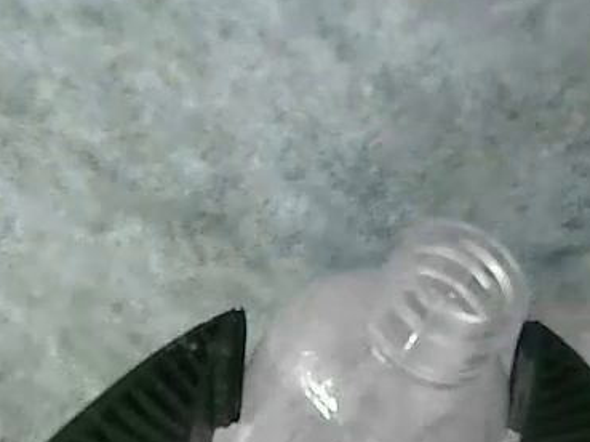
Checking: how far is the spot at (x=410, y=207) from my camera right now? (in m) 0.128 m
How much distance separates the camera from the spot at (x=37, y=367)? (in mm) 185 mm
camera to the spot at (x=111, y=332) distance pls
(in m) 0.170 m
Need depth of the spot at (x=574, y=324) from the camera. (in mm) 136 mm
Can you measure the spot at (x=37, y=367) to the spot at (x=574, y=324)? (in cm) 12.9 cm
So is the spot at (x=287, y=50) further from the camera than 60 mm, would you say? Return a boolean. true
